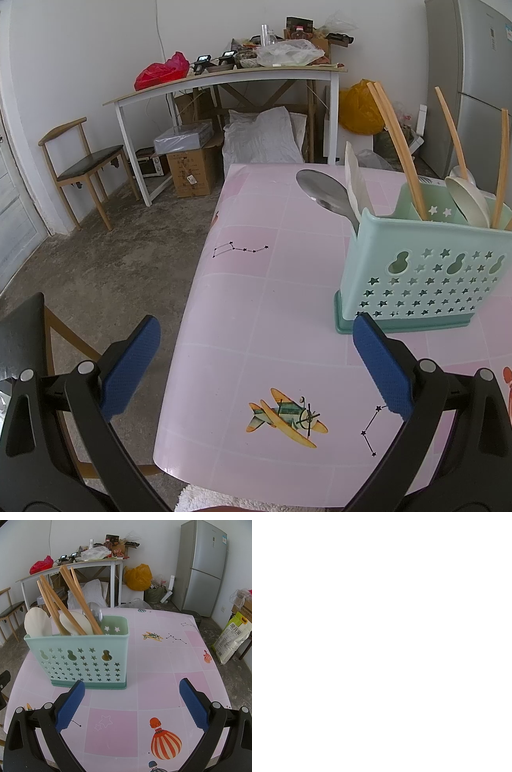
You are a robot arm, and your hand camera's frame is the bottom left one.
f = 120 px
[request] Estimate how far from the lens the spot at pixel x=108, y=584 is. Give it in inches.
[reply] 56.9 in
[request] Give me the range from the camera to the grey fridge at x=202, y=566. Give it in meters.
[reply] 1.151 m
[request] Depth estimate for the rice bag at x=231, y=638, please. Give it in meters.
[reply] 0.802 m
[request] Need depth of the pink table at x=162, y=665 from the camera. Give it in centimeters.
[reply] 30.0 cm
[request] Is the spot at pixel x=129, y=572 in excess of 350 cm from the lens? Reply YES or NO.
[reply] NO
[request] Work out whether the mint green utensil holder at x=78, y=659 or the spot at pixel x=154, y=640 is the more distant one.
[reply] the spot at pixel x=154, y=640
